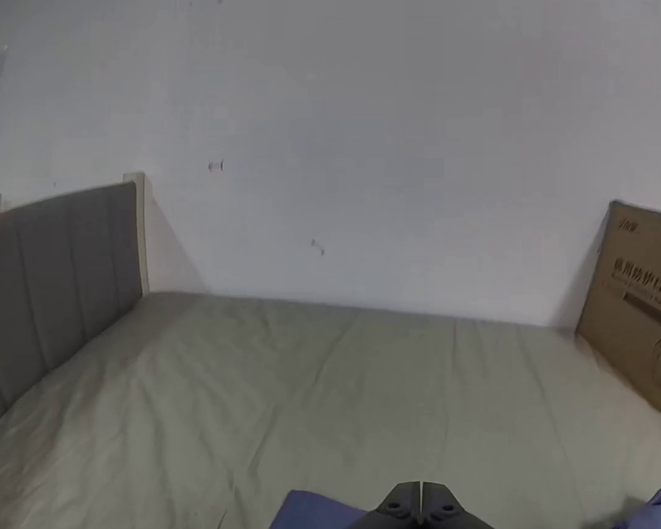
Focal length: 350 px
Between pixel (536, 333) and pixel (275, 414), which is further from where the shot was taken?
pixel (536, 333)
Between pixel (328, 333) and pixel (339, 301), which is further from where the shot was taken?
pixel (339, 301)
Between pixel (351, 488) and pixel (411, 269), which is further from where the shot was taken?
pixel (411, 269)
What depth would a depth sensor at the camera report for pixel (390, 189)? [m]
roughly 0.986 metres
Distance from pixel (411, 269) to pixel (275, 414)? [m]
roughly 0.642 metres
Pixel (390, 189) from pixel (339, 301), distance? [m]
roughly 0.373 metres
